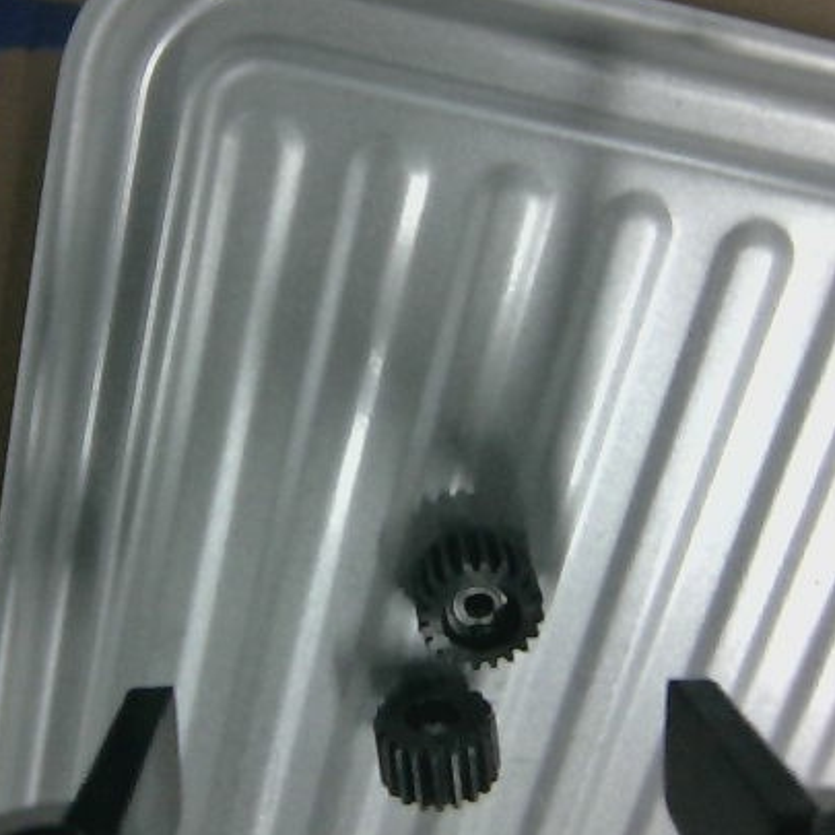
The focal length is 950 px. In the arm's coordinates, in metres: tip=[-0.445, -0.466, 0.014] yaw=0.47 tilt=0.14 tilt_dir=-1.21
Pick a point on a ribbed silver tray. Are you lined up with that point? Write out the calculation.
Ribbed silver tray: at (409, 223)
Going straight down, the gripper lands at: (414, 675)
Gap right in the picture ~ 0.000 m
Gap up in the picture ~ 0.082 m
Picture right, in the arm's axes = (cos(yaw), sin(yaw)) = (cos(0.47), sin(0.47)) = (0.892, 0.453)
Picture up, in the arm's axes = (-sin(yaw), cos(yaw)) = (-0.453, 0.892)
Move = gap right * picture right + gap up * picture up = 0.000 * (0.892, 0.453) + 0.082 * (-0.453, 0.892) = (-0.037, 0.073) m
Target = tip + move = (-0.445, -0.466) + (-0.037, 0.073) = (-0.482, -0.393) m
Distance to move = sqrt((-0.037)**2 + 0.073**2) = 0.082 m
Lined up (within 0.02 m)? 0.082 >= 0.02, so no
